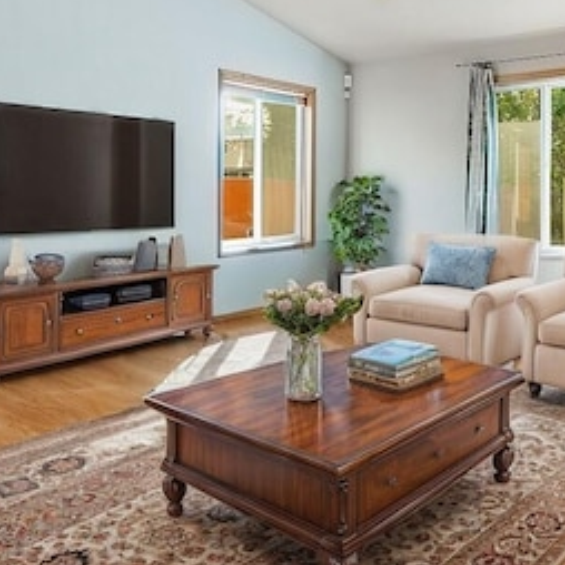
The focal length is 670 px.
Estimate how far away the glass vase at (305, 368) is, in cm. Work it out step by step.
Endpoints: (303, 335), (303, 402)
Physical size ≈ 24.9 cm
Apparent size = 402 - 335 = 67 px
Distance = focal length * physical size / apparent size = 670 * 24.9 / 67 = 249.0 cm
